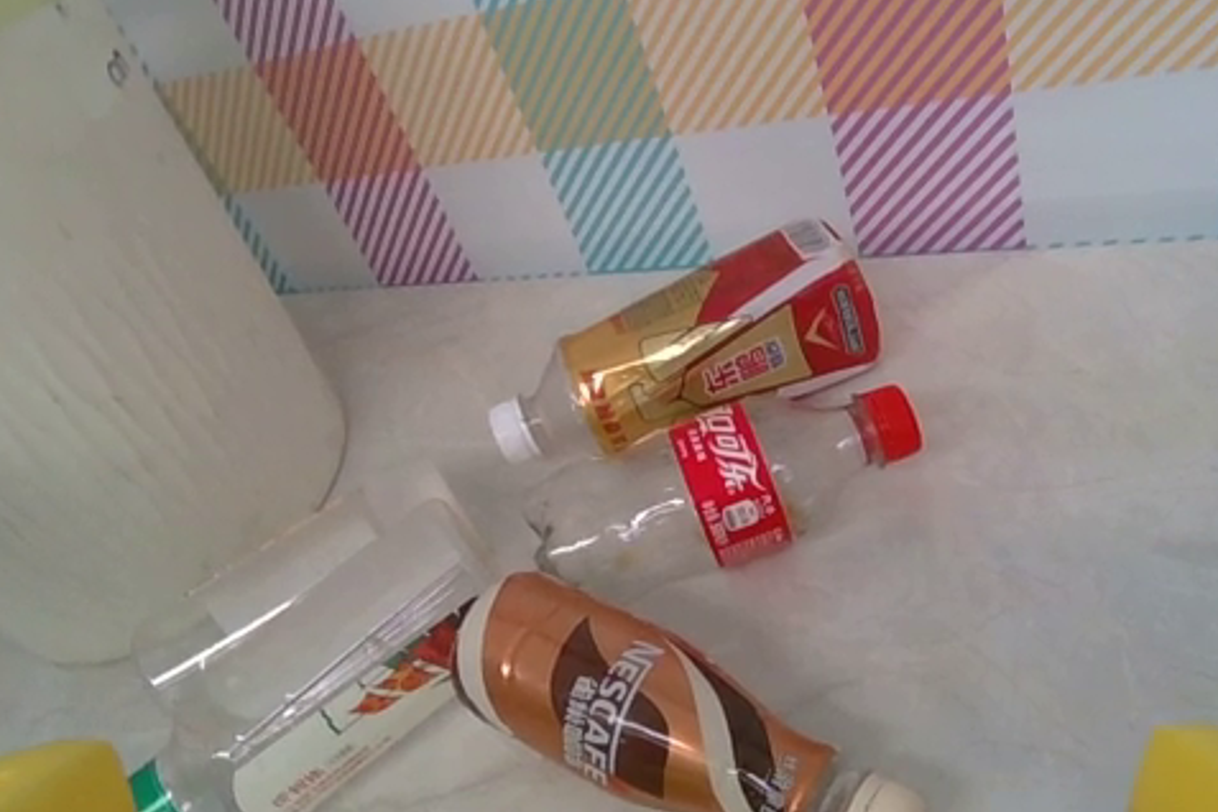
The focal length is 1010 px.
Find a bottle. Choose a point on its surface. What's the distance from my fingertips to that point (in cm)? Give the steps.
Where the fingertips would meet: pixel (627, 785), depth ≈ 9.3 cm
Bottle: pixel (557, 670), depth ≈ 33.7 cm
Forward = object depth − fingertip depth = 33.7 − 9.3 = 24.4 cm
Right of the fingertips ≈ -1.9 cm
Down from the fingertips ≈ 5.3 cm
Straight-line distance = √(forward² + right² + down²) = √(24.4² + (-1.9)² + 5.3²) = 25.0 cm
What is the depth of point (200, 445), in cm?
47.1
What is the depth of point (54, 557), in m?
0.455
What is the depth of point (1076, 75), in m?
0.449
